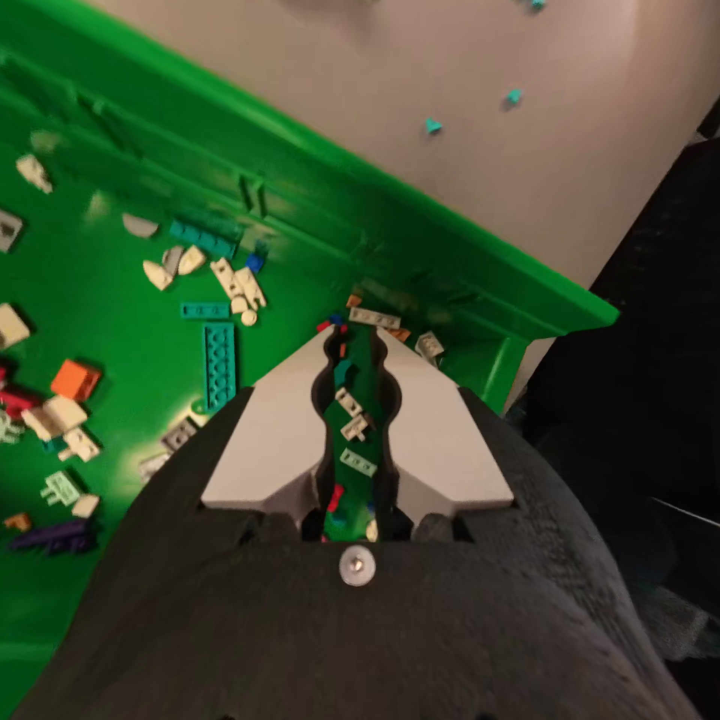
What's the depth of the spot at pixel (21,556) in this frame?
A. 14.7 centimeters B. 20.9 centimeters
A. 14.7 centimeters

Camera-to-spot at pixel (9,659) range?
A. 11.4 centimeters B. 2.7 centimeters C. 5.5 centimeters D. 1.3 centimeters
A. 11.4 centimeters

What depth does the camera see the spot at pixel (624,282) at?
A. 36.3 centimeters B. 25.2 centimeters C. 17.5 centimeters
B. 25.2 centimeters

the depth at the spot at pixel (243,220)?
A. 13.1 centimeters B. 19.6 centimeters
A. 13.1 centimeters

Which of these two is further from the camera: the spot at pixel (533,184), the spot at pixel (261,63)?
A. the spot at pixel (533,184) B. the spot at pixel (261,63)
A. the spot at pixel (533,184)

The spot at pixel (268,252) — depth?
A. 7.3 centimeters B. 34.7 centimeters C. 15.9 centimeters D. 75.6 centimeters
C. 15.9 centimeters

